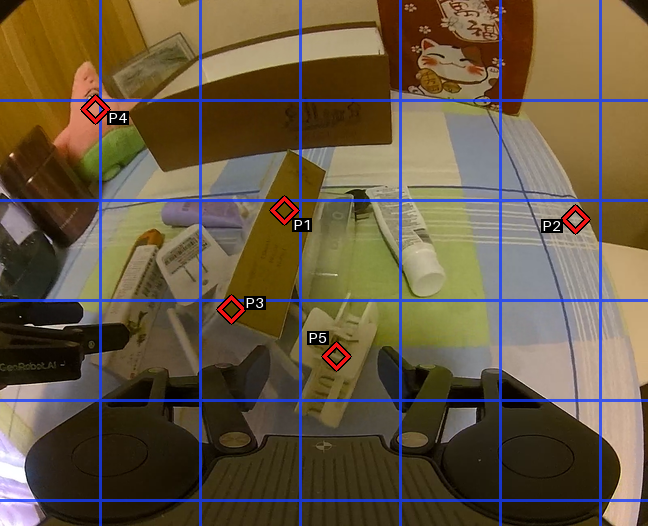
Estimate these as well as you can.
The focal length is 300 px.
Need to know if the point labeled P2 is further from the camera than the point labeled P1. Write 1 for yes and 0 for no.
1

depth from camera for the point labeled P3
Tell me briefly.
I'd estimate 149 mm.

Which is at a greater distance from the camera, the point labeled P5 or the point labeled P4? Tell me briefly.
The more distant is the point labeled P4.

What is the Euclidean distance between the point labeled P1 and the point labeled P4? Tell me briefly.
Around 474 mm, point to point.

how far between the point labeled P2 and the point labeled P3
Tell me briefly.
~342 mm

